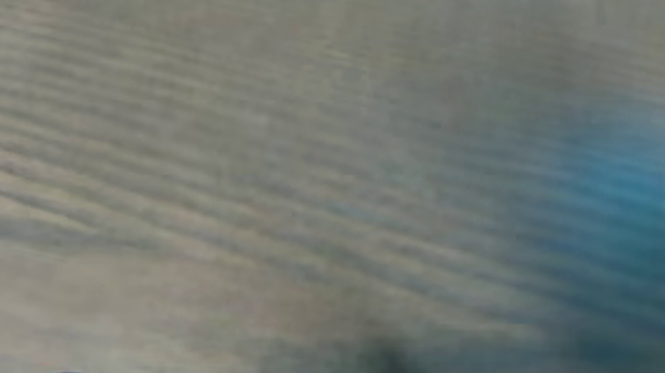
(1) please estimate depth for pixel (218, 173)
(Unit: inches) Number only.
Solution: 9.6
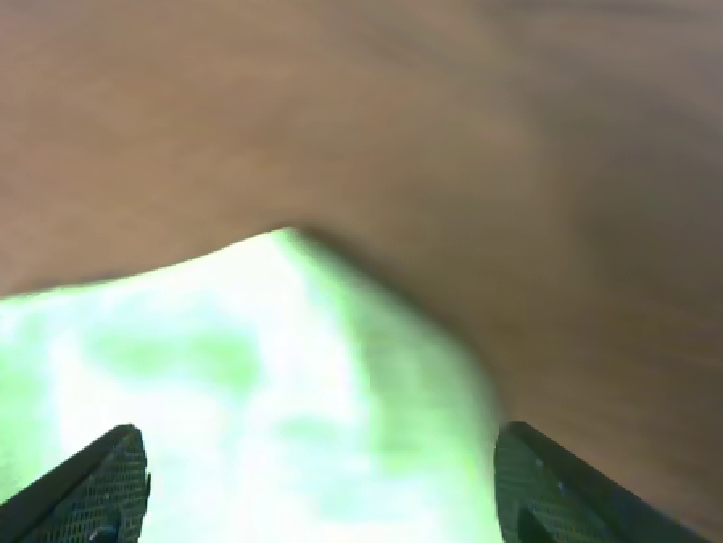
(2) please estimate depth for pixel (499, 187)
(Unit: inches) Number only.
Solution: 9.5
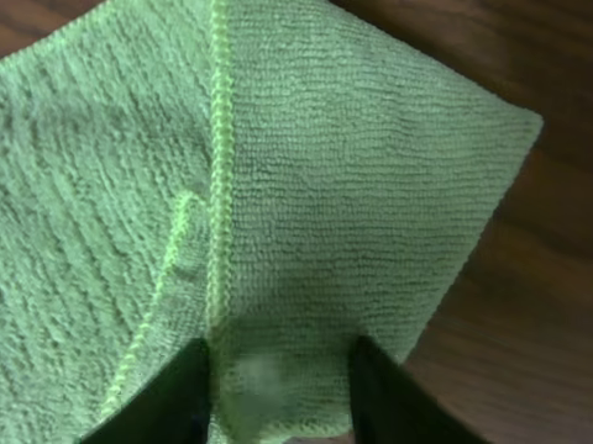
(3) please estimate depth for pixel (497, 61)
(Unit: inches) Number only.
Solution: 4.9
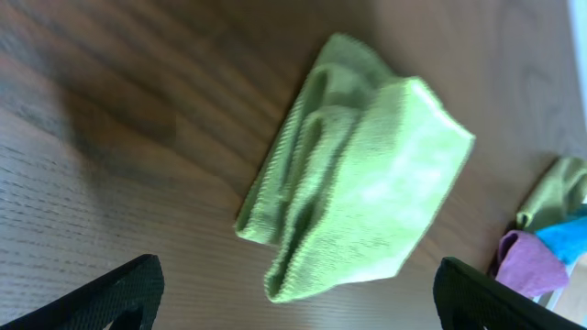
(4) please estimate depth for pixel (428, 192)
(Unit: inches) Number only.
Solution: 8.1
